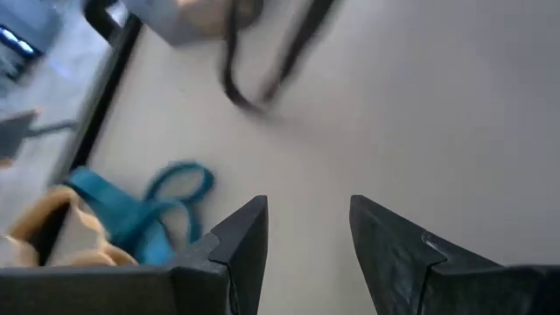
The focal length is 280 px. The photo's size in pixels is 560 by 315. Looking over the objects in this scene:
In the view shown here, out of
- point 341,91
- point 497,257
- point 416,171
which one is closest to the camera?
point 497,257

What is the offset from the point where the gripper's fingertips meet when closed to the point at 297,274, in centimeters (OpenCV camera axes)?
(-0.1, 5.0, 6.3)

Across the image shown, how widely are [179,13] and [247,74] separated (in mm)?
99

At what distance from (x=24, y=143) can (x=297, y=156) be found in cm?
267.2

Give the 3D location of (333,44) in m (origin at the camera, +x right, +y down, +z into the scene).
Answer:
(0.045, -0.102, 0.247)

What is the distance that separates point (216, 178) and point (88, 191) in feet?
0.362

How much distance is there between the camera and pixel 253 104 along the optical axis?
0.818 feet

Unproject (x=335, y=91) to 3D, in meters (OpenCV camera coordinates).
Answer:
(0.042, -0.055, 0.225)

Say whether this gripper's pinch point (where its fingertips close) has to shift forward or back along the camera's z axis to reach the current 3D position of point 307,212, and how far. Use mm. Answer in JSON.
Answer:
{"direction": "forward", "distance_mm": 79}

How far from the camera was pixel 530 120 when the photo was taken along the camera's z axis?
16.5cm

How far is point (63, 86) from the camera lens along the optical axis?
2251mm

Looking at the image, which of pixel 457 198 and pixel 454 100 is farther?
pixel 454 100

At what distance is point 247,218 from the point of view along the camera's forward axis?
3.30 inches

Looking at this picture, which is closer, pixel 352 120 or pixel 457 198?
pixel 457 198

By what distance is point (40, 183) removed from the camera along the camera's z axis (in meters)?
1.782

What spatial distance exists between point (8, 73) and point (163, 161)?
11.509 ft

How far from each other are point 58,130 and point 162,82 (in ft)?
7.261

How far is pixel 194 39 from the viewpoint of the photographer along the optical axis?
31.7 centimetres

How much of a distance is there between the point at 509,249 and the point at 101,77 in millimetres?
406

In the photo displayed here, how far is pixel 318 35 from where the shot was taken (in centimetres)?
25.9

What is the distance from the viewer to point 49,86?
2339mm

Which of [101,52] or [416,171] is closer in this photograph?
[416,171]

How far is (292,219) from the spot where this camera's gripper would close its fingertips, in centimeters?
8.3

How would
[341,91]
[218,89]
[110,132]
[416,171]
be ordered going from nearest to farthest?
[416,171] → [341,91] → [218,89] → [110,132]

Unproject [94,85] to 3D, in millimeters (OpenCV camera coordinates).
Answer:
(-223, -89, 331)

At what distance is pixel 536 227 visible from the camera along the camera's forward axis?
0.143m

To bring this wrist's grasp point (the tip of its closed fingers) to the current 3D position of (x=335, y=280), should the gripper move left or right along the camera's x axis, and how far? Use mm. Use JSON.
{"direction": "right", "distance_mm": 21}
